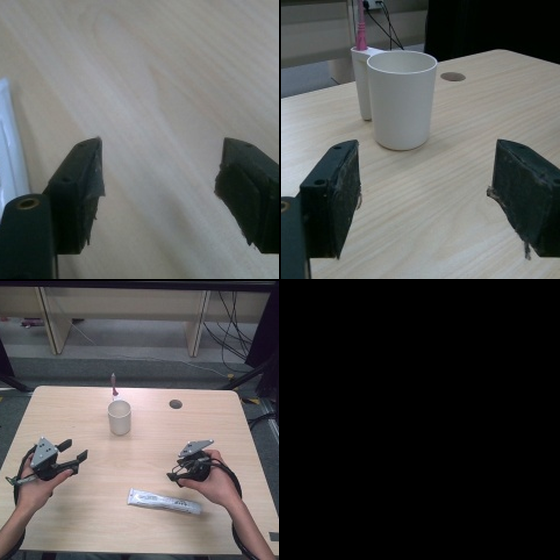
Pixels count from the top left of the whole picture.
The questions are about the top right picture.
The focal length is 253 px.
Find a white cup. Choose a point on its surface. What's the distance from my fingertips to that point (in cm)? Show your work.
Where the fingertips would meet: at (427, 156), depth ≈ 11.4 cm
White cup: at (402, 99), depth ≈ 25.3 cm
Forward = object depth - fingertip depth = 25.3 - 11.4 = 13.9 cm
Right of the fingertips ≈ -1.3 cm
Down from the fingertips ≈ -4.8 cm
Total distance = √(forward² + right² + down²) = √(13.9² + (-1.3)² + (-4.8)²) = 14.8 cm
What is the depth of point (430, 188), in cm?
24.8
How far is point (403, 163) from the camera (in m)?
0.280
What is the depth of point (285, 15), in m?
1.333
